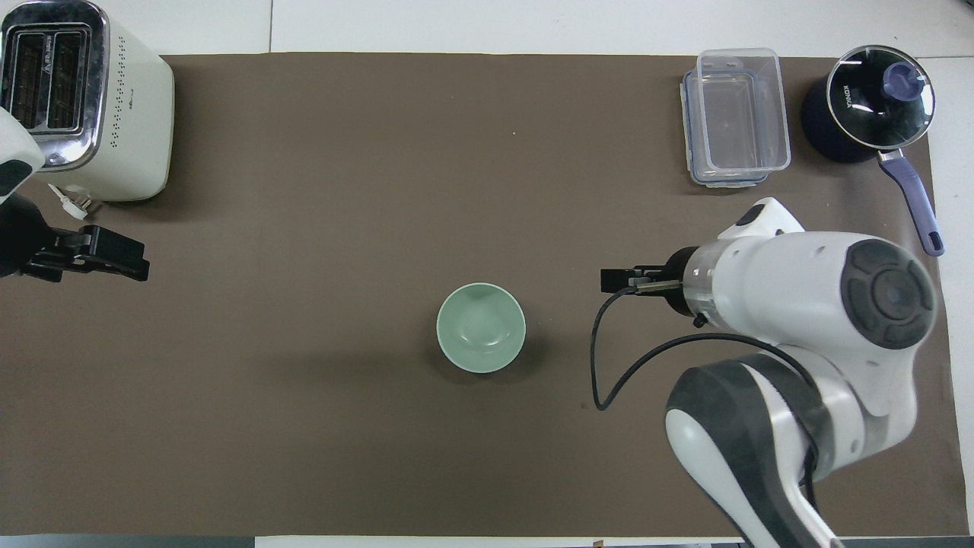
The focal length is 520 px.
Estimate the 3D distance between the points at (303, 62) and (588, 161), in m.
0.52
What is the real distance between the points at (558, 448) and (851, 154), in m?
0.66
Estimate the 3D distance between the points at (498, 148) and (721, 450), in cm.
64.4
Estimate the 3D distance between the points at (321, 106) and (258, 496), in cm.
64.1
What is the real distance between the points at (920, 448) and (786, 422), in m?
0.70
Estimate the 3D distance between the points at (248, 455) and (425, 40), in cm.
74.5
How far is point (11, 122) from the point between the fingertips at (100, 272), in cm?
20.5
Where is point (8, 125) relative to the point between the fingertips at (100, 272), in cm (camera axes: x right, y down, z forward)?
6.1, -10.3, -16.9
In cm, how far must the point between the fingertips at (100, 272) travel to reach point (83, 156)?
27.6
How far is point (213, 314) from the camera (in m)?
0.85
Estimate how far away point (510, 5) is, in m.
0.92
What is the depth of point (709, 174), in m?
0.86
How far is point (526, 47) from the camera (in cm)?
90.1
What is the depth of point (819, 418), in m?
0.35
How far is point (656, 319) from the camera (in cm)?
84.9
